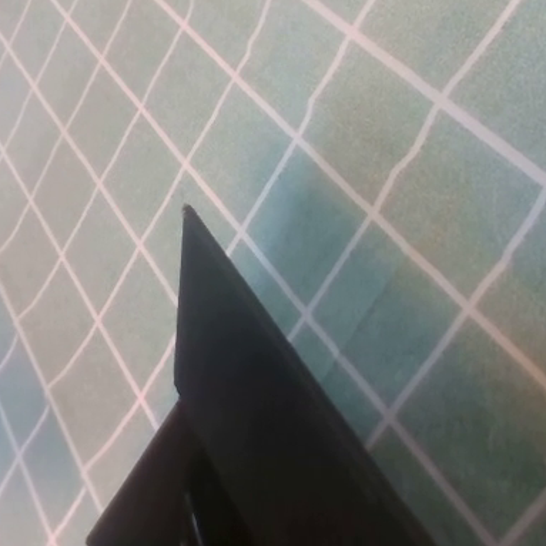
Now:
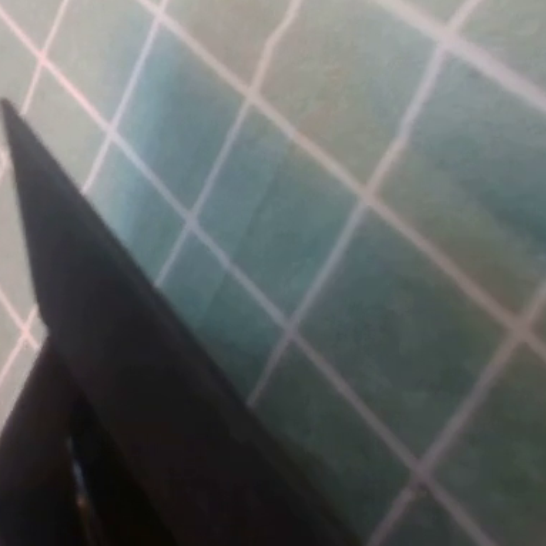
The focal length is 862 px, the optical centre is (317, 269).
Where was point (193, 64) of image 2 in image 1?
[322, 182]
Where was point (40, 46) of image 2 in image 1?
[185, 153]
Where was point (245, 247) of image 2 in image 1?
[354, 340]
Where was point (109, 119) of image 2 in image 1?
[240, 220]
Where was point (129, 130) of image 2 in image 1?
[257, 232]
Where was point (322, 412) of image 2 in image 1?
[412, 492]
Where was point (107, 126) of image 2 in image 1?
[238, 226]
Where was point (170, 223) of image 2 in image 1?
[287, 314]
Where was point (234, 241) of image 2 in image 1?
[344, 334]
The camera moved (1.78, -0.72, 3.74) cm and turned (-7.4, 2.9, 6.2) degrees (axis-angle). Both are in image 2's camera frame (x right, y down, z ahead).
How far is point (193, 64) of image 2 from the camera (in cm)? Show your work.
In image 1: (322, 182)
Lens distortion: small
With the camera's turn undone = (322, 182) rotated by (7.4, -2.9, -6.2) degrees = (262, 70)
Disparity in x = 262 - 193 = 69 px
Pixels from centre = 262 - 317 = -55 px
Depth = (focal length * move right - pixels from centre * move ahead) / disparity = (862 * 1.78 - (-55) * 3.74) / 69 = (1534.36 - (-205.7)) / 69 = 1740.06 / 69 = 25.2 cm
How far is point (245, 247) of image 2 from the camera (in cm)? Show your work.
In image 1: (354, 340)
Lens distortion: small
With the camera's turn undone = (354, 340) rotated by (7.4, -2.9, -6.2) degrees = (312, 227)
Disparity in x = 312 - 245 = 67 px
Pixels from centre = 312 - 317 = -5 px
Depth = (focal length * move right - pixels from centre * move ahead) / disparity = (862 * 1.78 - (-5) * 3.74) / 67 = (1534.36 - (-18.7)) / 67 = 1553.06 / 67 = 23.2 cm
